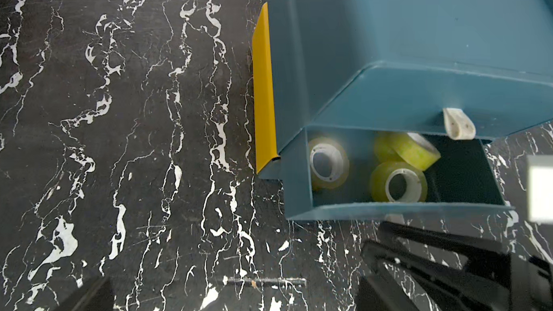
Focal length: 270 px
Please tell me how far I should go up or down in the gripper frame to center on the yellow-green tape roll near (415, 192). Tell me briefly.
Go 90 millimeters down.
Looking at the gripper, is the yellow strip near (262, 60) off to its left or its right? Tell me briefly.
It's right for the yellow strip near (262, 60).
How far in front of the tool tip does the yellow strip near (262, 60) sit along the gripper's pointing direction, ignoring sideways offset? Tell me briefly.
About 279 millimeters, forward only.
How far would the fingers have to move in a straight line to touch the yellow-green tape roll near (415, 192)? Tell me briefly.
About 269 millimeters from the yellow-green tape roll near (415, 192).
